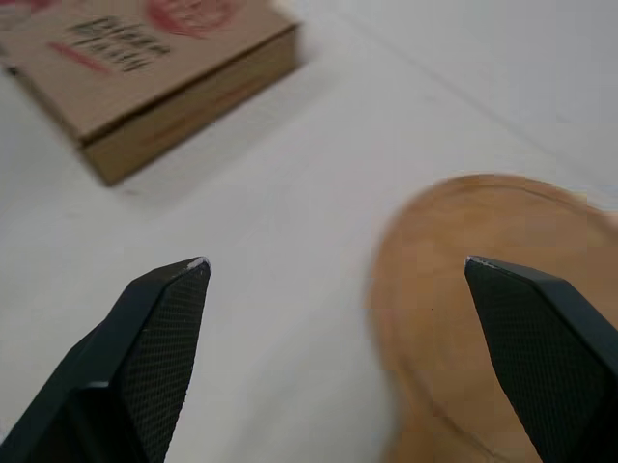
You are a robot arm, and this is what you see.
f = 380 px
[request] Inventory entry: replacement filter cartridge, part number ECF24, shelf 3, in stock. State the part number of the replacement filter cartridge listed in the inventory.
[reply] The part number of the replacement filter cartridge is ECF24.
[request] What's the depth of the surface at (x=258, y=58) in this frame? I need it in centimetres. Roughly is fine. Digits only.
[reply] 27
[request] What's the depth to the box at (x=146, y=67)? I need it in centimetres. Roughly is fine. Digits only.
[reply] 25
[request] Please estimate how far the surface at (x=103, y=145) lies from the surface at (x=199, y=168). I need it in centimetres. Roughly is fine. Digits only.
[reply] 7
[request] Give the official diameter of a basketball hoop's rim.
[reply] 18 inches (about 46 cm)
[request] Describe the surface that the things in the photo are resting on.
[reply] They are resting on a plain, smooth white surface.
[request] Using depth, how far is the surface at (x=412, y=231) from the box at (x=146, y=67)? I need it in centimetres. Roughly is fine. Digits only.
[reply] 21
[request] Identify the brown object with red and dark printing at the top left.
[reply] It is a cardboard box.
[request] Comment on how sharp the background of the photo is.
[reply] Blurry and out of focus
